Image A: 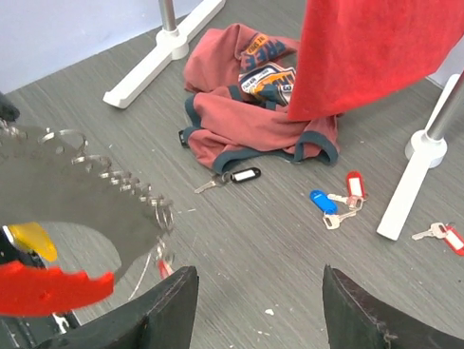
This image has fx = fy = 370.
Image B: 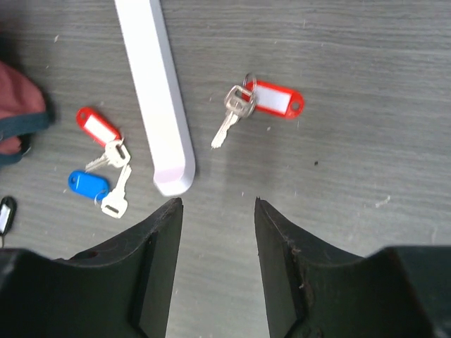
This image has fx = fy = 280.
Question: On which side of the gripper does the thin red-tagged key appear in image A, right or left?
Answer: right

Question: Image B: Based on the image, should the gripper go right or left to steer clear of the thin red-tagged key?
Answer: right

